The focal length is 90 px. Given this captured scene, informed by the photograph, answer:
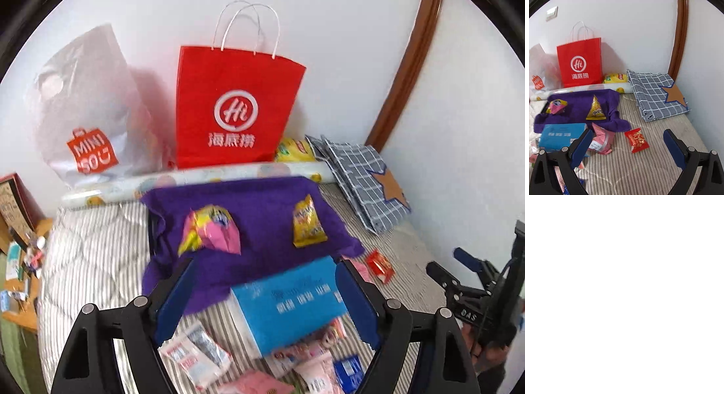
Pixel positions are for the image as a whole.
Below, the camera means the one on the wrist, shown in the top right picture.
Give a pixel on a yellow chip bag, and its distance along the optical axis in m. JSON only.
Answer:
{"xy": [616, 78], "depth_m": 0.514}

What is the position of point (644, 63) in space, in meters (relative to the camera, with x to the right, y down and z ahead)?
(0.112, -0.220, 0.559)

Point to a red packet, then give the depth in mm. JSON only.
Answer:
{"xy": [637, 139], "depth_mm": 243}

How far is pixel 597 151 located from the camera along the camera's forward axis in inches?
7.75

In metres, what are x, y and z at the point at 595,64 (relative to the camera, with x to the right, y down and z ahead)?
(-0.147, -0.159, 0.404)

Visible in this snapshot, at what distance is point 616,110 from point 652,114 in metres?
0.129

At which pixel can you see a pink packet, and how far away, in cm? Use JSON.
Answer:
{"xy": [603, 139], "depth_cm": 20.8}

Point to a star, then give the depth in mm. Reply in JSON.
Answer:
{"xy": [673, 94], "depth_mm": 432}

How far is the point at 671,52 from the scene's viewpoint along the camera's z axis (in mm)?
525

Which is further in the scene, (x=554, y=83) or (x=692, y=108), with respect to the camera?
(x=692, y=108)

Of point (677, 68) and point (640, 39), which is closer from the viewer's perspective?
point (640, 39)

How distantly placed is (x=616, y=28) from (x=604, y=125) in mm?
485

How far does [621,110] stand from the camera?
0.371 meters

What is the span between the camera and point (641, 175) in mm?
171

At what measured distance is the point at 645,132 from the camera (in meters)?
0.287

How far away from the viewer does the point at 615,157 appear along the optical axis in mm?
211

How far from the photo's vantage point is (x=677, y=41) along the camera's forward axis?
17.44 inches

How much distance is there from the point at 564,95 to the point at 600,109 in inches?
9.36

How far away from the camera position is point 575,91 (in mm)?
401

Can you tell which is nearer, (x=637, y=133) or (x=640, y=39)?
(x=637, y=133)

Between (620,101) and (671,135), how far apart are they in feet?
1.130
